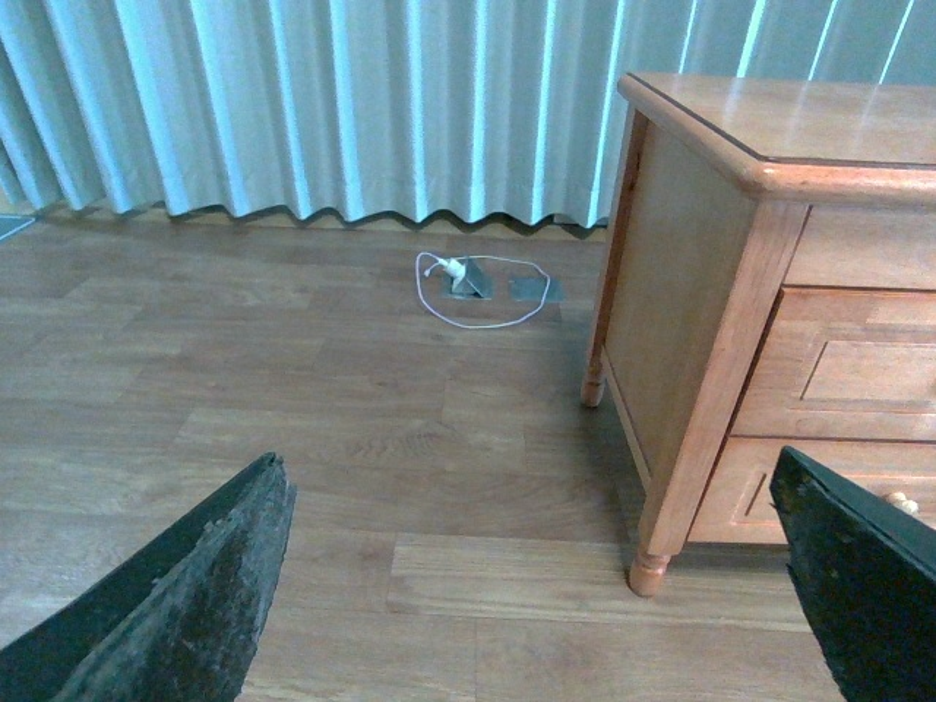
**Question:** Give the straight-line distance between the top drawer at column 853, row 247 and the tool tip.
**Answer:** Approximately 43 cm.

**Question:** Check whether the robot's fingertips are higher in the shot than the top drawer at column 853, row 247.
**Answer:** No.

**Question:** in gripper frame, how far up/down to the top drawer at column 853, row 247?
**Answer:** Go 7 cm down.

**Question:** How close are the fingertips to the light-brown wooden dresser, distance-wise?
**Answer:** My estimate: 42 cm.

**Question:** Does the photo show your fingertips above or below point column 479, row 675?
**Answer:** The fingertips appear above point column 479, row 675 in the photo.

